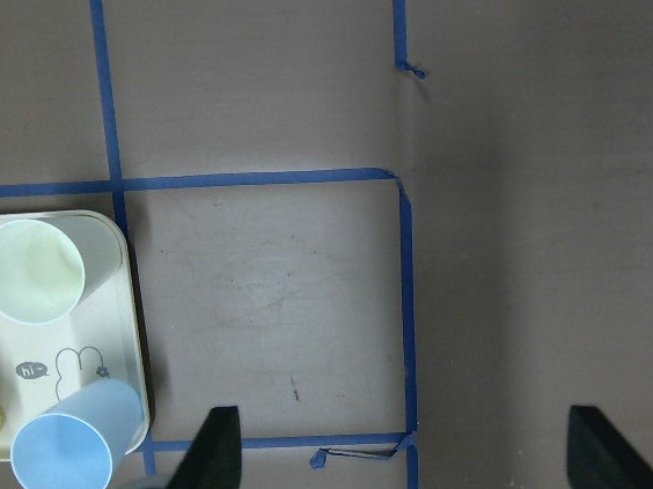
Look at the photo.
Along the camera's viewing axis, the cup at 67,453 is 17.5 inches out.
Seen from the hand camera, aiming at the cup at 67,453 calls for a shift down.
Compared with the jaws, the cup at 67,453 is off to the left.
